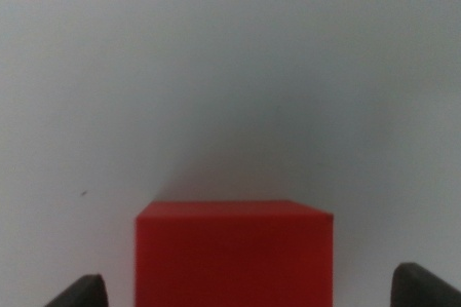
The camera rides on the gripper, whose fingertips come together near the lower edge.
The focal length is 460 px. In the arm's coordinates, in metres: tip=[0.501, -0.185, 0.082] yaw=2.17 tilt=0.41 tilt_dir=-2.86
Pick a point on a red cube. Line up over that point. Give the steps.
Red cube: pixel (233, 282)
Where the gripper would land: (258, 297)
Error right in the picture ~ -0.006 m
Error up in the picture ~ 0.004 m
Picture right, in the arm's axes = (cos(yaw), sin(yaw)) = (cos(2.17), sin(2.17)) = (-0.564, 0.826)
Picture up, in the arm's axes = (-sin(yaw), cos(yaw)) = (-0.826, -0.564)
Move = error right * picture right + error up * picture up = -0.006 * (-0.564, 0.826) + 0.004 * (-0.826, -0.564) = (0.000, -0.007) m
Goal = tip + move = (0.501, -0.185) + (0.000, -0.007) = (0.501, -0.192) m
Distance to move = sqrt(0.000**2 + (-0.007)**2) = 0.007 m
Already lined up (within 0.02 m)? 0.007 < 0.02, so yes
